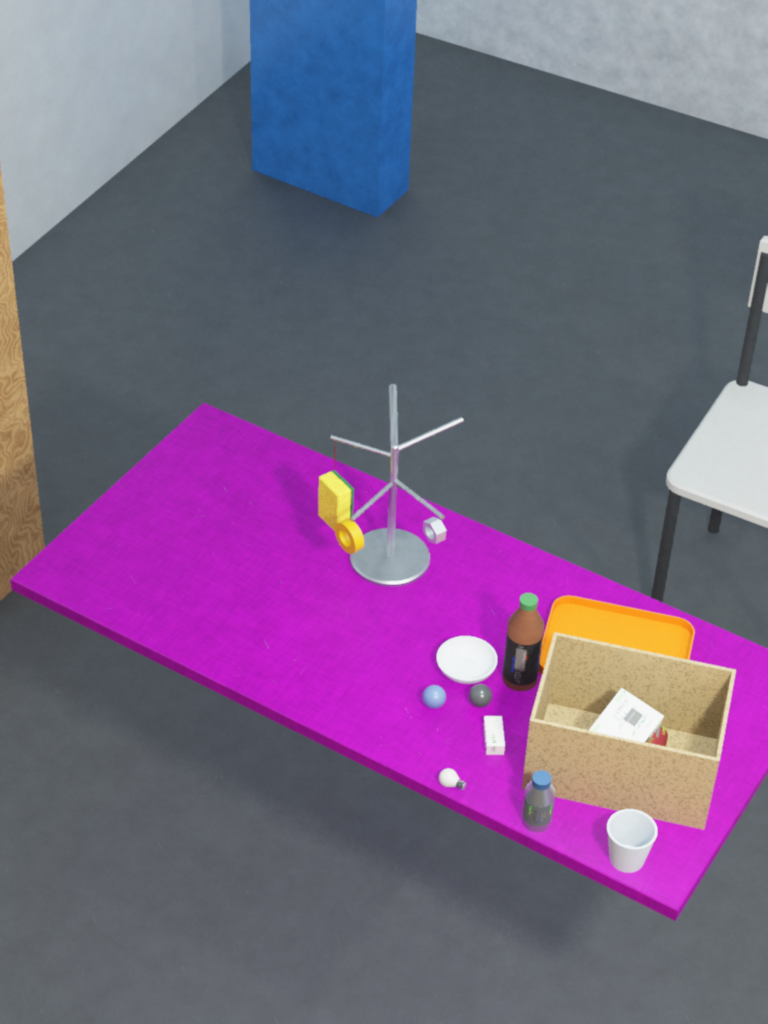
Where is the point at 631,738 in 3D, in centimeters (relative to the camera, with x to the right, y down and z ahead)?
(39.8, 36.4, 325.9)

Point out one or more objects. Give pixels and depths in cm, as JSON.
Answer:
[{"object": "bottle", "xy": [538, 802], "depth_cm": 318.8}]

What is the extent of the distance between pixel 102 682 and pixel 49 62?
6.150 feet

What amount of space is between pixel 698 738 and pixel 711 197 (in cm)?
292.6

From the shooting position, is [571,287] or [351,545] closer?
[351,545]

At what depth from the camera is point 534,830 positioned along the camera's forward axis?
3236 mm

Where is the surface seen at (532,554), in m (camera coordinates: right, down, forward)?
(0.272, 0.078, 3.708)

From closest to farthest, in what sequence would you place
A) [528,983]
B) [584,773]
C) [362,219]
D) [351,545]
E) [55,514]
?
[584,773] → [351,545] → [528,983] → [55,514] → [362,219]

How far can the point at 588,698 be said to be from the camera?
11.171ft

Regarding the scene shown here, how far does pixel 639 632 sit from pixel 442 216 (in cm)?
254.2

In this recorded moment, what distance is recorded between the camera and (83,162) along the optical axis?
18.970 ft

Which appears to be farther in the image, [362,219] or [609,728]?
[362,219]

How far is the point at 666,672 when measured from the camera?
3317 millimetres

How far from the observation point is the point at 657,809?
3.249m

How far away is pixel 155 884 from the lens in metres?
4.097

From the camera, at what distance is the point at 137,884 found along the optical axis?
409.5 cm

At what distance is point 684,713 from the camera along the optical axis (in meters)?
3.370

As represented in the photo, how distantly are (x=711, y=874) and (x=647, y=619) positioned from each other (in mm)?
819
